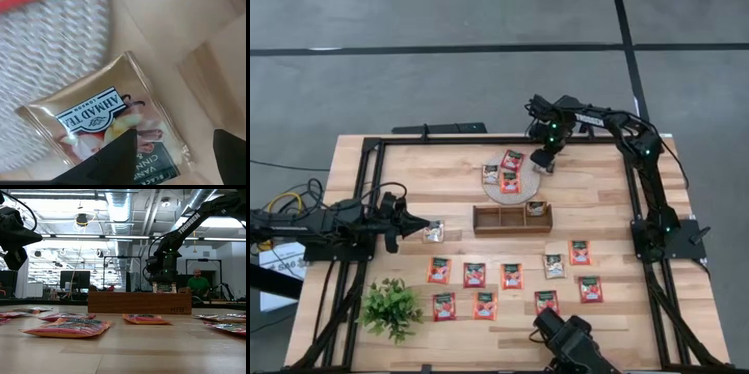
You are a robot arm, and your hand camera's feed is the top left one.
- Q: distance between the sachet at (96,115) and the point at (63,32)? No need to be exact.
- around 4 centimeters
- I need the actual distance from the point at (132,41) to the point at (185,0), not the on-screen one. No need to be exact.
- around 3 centimeters
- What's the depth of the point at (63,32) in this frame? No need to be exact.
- around 11 centimeters
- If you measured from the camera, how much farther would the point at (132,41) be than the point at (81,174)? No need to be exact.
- around 4 centimeters
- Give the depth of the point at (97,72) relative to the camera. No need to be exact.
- around 11 centimeters
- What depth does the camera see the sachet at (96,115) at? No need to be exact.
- around 11 centimeters
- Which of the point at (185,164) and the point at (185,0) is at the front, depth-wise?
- the point at (185,0)
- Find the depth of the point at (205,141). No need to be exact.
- around 11 centimeters
